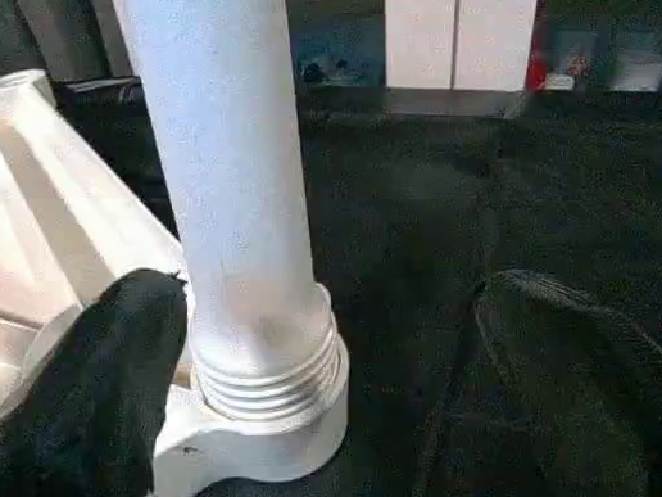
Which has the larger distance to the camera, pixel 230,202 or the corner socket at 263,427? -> Farther: the corner socket at 263,427
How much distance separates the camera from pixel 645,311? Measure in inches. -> Somewhere near 9.7 in.
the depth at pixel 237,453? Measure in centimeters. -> It's roughly 17.6 cm from the lens.
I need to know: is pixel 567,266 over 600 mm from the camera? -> no
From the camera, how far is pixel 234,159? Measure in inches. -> Estimated at 5.2 in.
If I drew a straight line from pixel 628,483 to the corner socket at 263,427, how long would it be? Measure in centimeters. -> About 12.3 cm apart.
